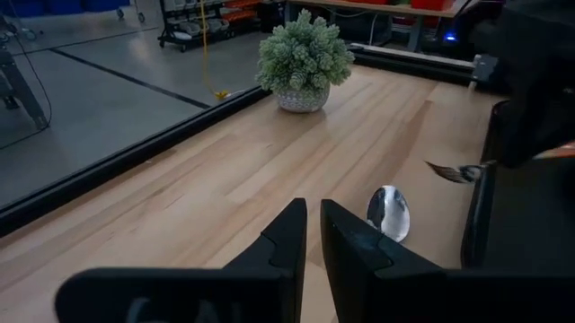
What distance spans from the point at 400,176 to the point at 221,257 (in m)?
0.230

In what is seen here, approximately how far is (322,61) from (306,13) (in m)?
0.095

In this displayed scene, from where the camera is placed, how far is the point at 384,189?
0.297 m

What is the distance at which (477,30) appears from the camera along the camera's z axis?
0.864 ft

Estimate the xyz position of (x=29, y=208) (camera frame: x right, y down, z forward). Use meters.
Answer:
(-0.262, 0.045, 0.290)

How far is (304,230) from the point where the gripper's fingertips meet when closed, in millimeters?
30

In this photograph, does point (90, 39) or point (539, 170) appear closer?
point (539, 170)

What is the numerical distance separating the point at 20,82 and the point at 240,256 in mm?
2939

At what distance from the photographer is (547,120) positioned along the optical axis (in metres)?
0.221

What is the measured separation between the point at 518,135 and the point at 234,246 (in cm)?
26.4

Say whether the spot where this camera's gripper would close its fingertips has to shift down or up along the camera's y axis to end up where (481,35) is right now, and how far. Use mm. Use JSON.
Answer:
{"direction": "up", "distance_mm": 135}

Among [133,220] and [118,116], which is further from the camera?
[118,116]

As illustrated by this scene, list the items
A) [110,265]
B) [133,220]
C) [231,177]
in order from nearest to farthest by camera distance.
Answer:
[110,265] → [133,220] → [231,177]

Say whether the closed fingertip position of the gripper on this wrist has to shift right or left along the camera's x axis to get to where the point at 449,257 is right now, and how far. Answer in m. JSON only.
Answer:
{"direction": "right", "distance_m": 0.135}

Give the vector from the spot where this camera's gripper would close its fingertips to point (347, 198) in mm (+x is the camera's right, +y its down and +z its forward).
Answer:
(54, 19, 215)

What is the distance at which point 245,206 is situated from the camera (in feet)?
1.028

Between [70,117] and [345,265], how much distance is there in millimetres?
3038

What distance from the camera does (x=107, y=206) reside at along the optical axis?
1.017 feet

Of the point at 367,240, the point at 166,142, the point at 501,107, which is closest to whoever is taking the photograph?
the point at 367,240

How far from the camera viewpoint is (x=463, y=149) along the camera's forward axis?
0.406 meters

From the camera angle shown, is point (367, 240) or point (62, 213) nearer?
point (367, 240)

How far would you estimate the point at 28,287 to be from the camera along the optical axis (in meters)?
0.235

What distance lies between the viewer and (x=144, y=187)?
33.6cm

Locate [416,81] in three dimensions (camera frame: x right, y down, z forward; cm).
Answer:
(27.5, -18.0, 62.6)

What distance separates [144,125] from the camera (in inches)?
91.56

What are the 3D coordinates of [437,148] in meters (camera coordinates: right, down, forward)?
(0.208, -0.022, 0.408)

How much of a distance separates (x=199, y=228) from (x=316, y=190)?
134 mm
